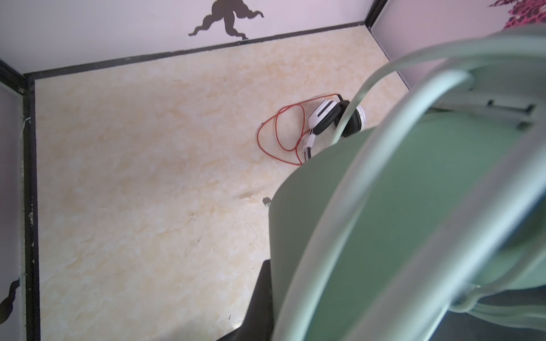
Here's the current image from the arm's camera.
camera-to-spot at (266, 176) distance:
51.0 cm
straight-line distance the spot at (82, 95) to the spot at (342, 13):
90.8 cm
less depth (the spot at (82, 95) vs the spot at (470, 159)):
the spot at (470, 159)
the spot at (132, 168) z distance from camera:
46.4 cm
